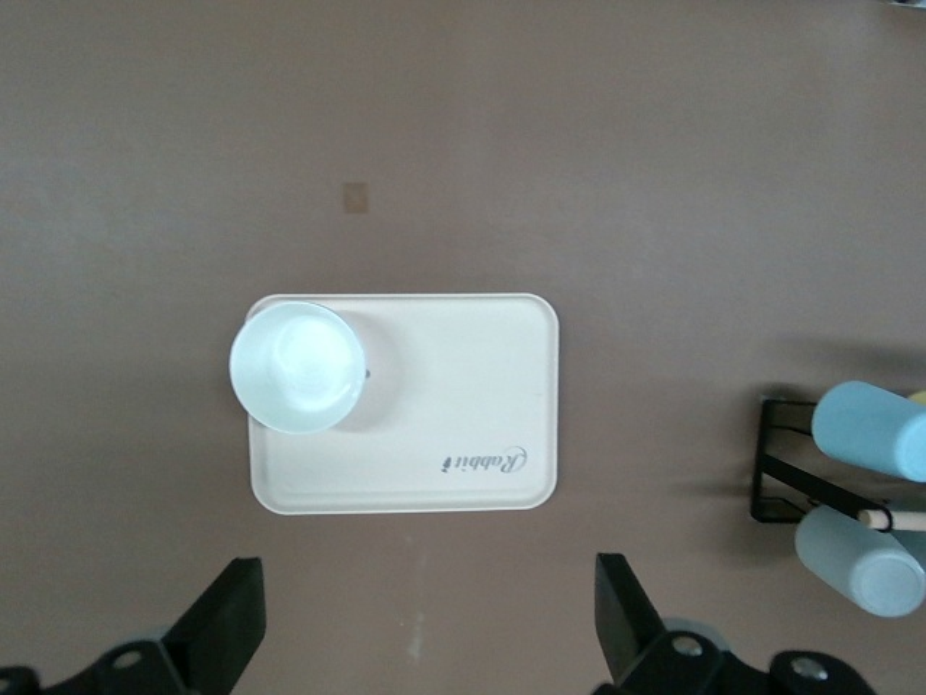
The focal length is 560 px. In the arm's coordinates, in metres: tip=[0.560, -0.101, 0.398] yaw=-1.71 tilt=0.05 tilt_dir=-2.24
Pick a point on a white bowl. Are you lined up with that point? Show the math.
White bowl: at (297, 362)
Going straight down, the gripper lands at: (441, 370)
Error right in the picture ≈ -0.138 m
Error up in the picture ≈ 0.014 m
Picture right, in the arm's axes = (cos(yaw), sin(yaw)) = (cos(-1.71), sin(-1.71)) = (-0.139, -0.990)
Picture up, in the arm's axes = (-sin(yaw), cos(yaw)) = (0.990, -0.139)
Move = error right × picture right + error up × picture up = -0.138 × (-0.139, -0.990) + 0.014 × (0.990, -0.139) = (0.033, 0.135) m
New position = tip + move = (0.560, -0.101) + (0.033, 0.135) = (0.593, 0.034) m
Length of the move = √(0.033² + 0.135²) = 0.139 m
Lined up (within 0.02 m)? 0.139 ≥ 0.02, so no
